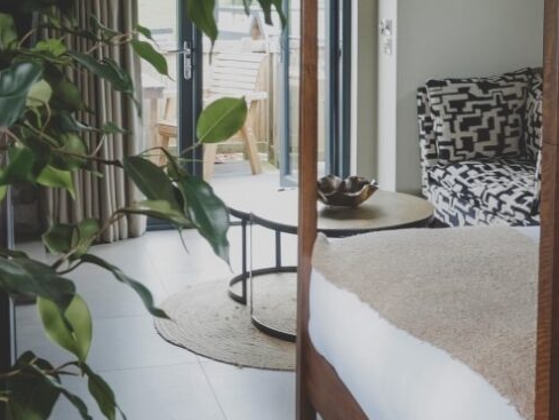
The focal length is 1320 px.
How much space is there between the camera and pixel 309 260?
4.23m

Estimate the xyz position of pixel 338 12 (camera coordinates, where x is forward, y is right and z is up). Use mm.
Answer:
(8026, 363, 1184)

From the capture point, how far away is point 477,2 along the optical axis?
7742 millimetres

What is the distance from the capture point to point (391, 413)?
3154 mm

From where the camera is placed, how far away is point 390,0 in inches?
304

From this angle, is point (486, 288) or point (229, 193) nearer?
point (486, 288)

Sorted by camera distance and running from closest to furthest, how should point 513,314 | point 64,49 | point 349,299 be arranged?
point 64,49 → point 513,314 → point 349,299

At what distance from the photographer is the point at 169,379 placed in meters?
5.04

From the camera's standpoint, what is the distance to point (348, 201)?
5608mm

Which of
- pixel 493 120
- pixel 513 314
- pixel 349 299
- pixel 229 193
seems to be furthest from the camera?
pixel 493 120

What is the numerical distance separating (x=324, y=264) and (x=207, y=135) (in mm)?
2909

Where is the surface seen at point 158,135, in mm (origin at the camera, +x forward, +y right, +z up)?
(8121, -729, 446)

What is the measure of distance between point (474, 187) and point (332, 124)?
1690 mm

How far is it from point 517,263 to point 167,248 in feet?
12.9

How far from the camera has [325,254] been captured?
4.11 m

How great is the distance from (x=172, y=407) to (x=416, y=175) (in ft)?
11.7

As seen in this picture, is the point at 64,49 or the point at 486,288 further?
the point at 486,288

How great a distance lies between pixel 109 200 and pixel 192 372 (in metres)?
3.00

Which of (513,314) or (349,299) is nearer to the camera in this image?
(513,314)

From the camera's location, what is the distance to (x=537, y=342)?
7.67 feet

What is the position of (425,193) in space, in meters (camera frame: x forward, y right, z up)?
(7.67, 0.85, 0.09)

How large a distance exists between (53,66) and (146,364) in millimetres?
4041

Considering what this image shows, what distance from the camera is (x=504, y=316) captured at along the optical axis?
311 centimetres
